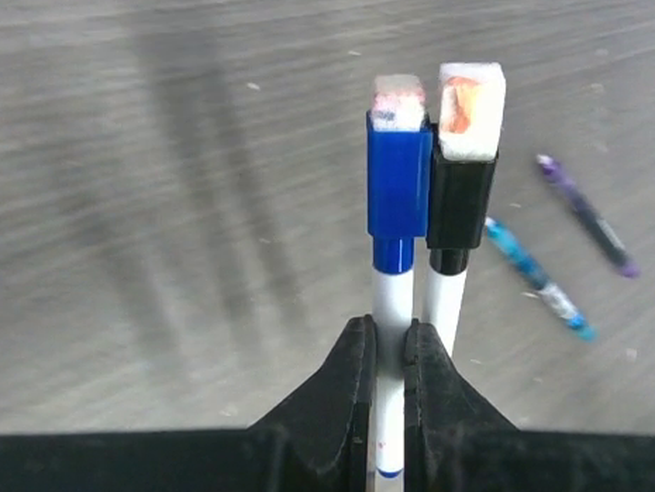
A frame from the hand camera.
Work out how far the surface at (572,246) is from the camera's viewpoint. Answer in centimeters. 32.5 centimeters
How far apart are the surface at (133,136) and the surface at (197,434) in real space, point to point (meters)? 0.170 meters
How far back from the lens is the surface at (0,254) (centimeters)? 17.7 centimeters
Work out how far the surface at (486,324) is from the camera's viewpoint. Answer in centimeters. 29.4 centimeters
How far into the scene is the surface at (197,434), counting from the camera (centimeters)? 3.5 centimeters
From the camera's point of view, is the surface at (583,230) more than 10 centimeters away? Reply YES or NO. YES
